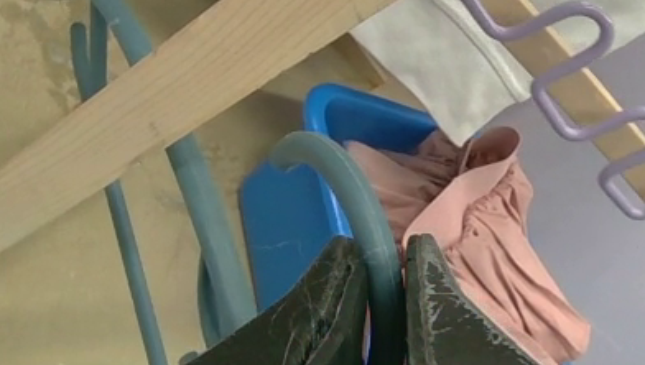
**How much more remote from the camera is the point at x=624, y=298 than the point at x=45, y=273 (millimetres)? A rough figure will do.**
363

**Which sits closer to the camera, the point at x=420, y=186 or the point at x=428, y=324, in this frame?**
point at x=428, y=324

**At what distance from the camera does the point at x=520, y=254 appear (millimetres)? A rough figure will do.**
600

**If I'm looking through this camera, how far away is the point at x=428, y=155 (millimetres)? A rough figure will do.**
636

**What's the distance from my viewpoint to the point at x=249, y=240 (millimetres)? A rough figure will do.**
600

